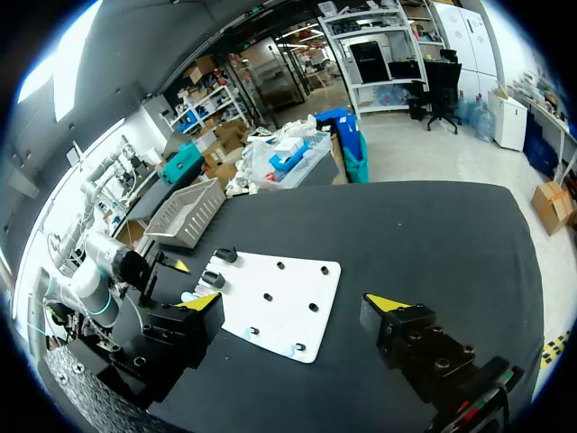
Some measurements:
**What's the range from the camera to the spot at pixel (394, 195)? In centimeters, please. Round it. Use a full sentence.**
The distance from the camera to the spot at pixel (394, 195) is 34 centimeters.

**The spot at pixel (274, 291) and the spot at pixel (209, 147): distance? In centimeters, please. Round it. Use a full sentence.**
The 3D distance between the spot at pixel (274, 291) and the spot at pixel (209, 147) comes to 306 centimeters.

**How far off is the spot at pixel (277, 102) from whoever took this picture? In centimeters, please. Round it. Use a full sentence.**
The camera is separated from the spot at pixel (277, 102) by 455 centimeters.

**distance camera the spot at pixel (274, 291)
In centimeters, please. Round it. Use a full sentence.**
The range from the camera to the spot at pixel (274, 291) is 30 centimeters.

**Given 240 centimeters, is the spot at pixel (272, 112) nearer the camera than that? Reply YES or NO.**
NO

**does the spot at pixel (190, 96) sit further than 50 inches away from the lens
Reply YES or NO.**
YES

